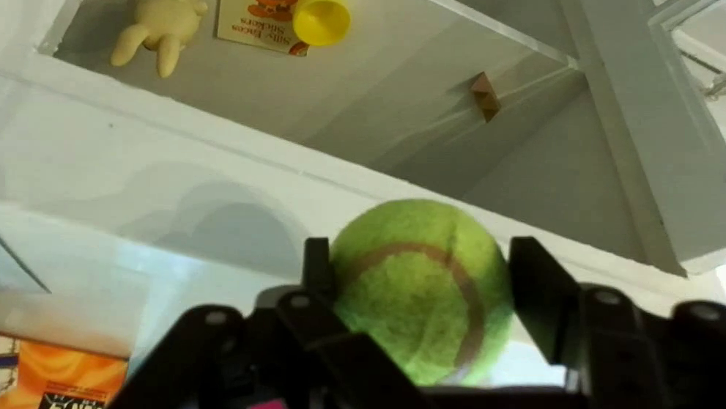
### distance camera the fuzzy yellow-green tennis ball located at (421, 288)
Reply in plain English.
The depth of the fuzzy yellow-green tennis ball located at (421, 288) is 14.7 centimetres.

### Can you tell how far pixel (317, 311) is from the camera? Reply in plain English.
The estimated depth of pixel (317, 311) from the camera is 12.0 centimetres.

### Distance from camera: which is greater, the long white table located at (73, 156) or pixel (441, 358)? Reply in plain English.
Measured from the camera, the farther of the long white table located at (73, 156) and pixel (441, 358) is the long white table located at (73, 156).

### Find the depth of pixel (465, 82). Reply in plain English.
From the viewpoint of this photo, pixel (465, 82) is 64.5 centimetres away.

